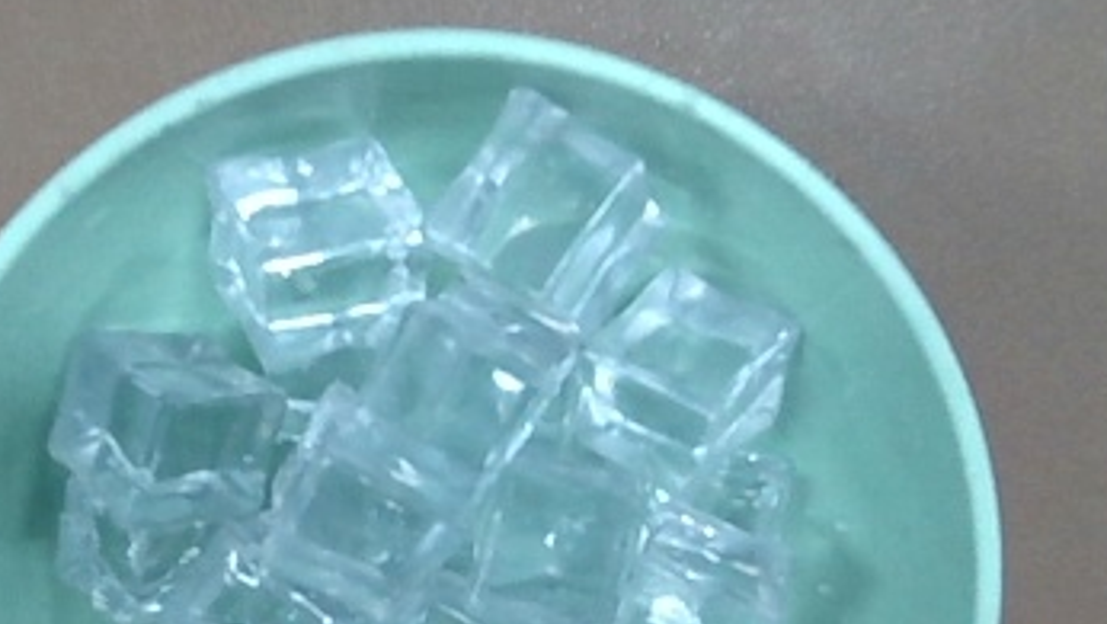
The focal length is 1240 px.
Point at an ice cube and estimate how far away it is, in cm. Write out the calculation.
Location: (315, 232)
Opposite edges: (217, 273), (421, 232)
Size in pixels = √((421 - 217)² + (273 - 232)²) = 208 px
Real size ≈ 2.7 cm
Depth = focal length · real size / size in pixels = 1240 · 2.7 / 208 = 16.1 cm
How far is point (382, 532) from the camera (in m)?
0.16
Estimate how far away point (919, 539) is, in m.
0.15
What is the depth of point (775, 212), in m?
0.14
